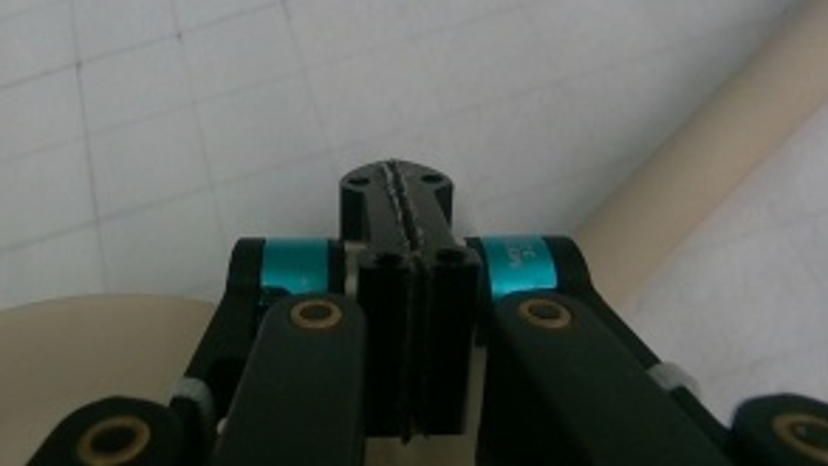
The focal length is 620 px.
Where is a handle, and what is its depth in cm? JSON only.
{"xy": [778, 94], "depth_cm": 10.5}
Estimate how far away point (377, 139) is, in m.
0.12
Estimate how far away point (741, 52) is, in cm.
11.5
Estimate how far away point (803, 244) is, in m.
0.10
